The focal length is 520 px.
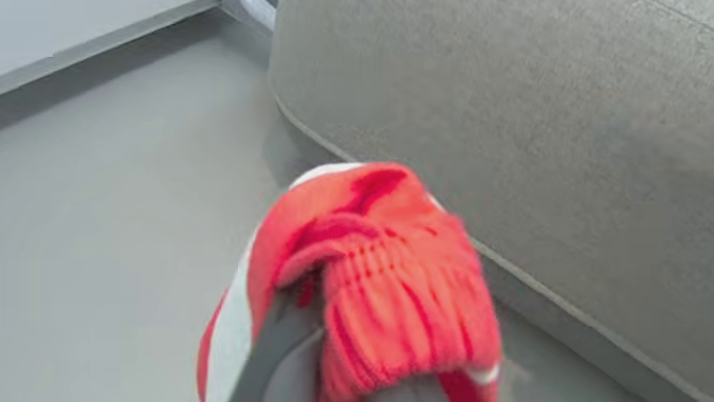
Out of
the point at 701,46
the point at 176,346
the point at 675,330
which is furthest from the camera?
the point at 176,346

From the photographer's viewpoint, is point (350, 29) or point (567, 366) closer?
point (350, 29)

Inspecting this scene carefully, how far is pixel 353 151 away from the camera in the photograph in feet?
1.506

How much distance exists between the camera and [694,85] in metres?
0.299

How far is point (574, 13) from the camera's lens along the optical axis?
31.8 centimetres

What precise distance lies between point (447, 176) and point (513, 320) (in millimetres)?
205

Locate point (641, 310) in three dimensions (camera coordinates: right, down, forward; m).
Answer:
(0.203, 0.079, 0.374)

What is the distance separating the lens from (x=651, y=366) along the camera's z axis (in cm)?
39.7

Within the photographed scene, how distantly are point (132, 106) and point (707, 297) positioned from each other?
1.970ft

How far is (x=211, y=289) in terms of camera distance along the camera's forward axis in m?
0.482

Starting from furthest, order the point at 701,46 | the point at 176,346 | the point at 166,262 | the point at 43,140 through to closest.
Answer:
the point at 43,140 > the point at 166,262 > the point at 176,346 > the point at 701,46

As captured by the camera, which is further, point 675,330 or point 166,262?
point 166,262

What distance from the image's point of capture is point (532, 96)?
340 mm

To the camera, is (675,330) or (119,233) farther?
(119,233)

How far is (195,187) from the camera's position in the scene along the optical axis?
0.557 meters

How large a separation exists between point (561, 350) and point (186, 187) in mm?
426

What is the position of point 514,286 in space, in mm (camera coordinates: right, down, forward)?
(133, 73, 443)

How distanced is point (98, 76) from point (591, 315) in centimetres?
61.7

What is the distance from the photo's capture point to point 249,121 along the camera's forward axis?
640 millimetres

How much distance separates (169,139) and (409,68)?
33.7 cm

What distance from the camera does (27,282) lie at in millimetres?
445

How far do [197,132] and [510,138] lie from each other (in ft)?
1.286

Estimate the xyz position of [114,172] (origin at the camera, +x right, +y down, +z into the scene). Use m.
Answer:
(-0.266, -0.032, 0.547)
